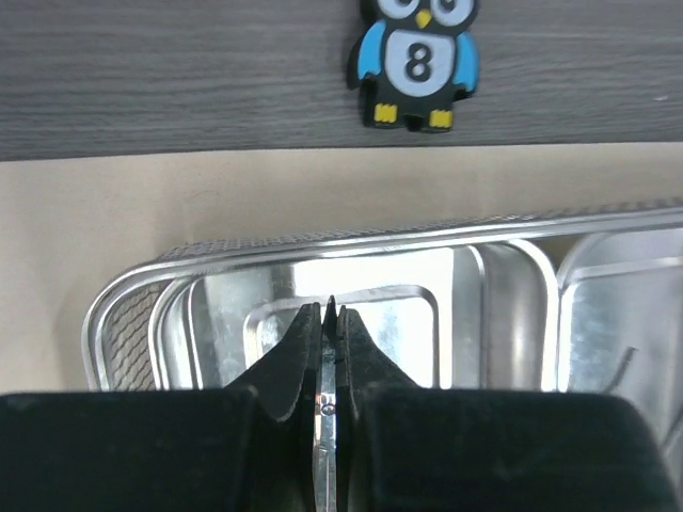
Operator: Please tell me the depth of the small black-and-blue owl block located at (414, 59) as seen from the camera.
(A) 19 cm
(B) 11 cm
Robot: A
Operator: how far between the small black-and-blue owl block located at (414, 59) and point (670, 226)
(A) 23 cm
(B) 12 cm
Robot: B
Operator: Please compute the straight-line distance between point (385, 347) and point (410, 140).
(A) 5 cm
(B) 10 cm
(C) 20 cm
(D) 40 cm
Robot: B
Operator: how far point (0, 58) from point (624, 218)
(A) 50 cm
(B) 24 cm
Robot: B
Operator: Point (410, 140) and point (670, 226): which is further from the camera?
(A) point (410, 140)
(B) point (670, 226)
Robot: A
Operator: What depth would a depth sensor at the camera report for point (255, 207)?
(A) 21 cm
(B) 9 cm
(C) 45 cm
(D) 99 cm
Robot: A
